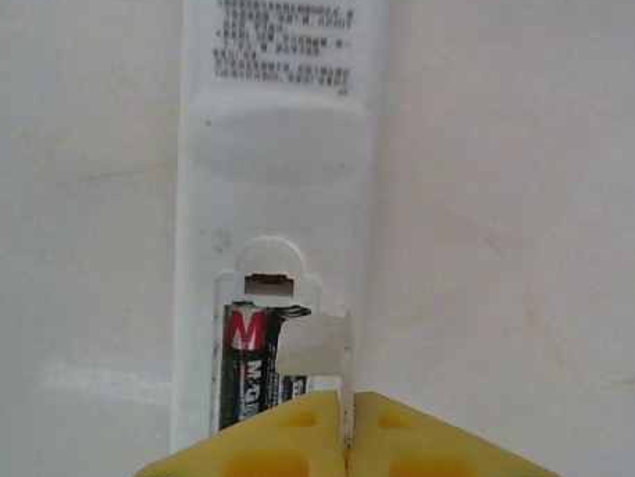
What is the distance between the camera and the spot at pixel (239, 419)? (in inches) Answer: 6 inches
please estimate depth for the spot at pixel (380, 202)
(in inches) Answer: 6 inches
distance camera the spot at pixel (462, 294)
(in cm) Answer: 16 centimetres
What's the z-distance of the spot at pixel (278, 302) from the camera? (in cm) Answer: 14 centimetres
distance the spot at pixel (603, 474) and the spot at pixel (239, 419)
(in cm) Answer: 12 centimetres
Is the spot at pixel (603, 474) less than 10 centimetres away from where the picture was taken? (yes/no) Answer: no
